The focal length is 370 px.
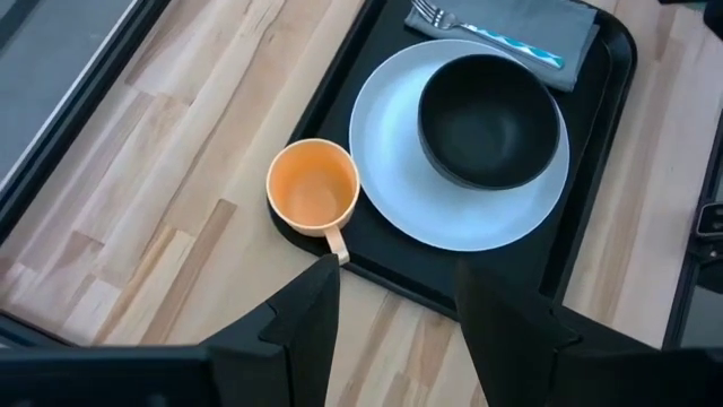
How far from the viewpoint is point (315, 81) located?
45.7 centimetres

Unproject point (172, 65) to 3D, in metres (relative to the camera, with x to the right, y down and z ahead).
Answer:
(-0.238, -0.175, 0.448)

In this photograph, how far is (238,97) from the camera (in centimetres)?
44.6

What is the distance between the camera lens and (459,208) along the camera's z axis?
17.14 inches

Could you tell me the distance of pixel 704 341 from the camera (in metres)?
0.428

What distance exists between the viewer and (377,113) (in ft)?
1.457

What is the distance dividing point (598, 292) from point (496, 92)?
0.269 metres

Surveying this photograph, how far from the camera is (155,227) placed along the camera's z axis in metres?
0.409

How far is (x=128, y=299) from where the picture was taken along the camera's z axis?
392 millimetres

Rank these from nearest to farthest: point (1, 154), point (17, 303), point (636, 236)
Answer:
point (17, 303) → point (636, 236) → point (1, 154)

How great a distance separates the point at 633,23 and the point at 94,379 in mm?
679

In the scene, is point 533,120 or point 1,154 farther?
point 1,154

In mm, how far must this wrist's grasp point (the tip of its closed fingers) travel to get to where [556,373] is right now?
55

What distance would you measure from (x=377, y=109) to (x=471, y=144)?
0.124 m

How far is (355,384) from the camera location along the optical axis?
391mm

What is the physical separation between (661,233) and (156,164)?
0.617 meters

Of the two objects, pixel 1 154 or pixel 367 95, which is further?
pixel 1 154

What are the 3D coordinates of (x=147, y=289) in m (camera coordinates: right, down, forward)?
(-0.237, 0.091, 0.396)

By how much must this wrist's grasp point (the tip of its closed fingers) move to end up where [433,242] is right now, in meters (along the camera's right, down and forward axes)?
(0.068, 0.021, 0.307)

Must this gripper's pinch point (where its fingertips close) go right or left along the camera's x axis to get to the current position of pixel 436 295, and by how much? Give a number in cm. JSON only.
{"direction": "right", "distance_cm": 7.1}

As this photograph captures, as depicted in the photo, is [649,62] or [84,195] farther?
[649,62]

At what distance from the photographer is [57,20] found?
1364mm

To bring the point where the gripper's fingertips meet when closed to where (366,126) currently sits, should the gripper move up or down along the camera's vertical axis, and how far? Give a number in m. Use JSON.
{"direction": "up", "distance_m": 0.116}

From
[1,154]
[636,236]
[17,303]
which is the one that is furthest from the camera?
[1,154]

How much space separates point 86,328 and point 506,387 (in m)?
0.457

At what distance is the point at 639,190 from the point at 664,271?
103mm

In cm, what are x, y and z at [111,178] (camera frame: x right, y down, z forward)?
(-29.1, -3.3, 41.7)
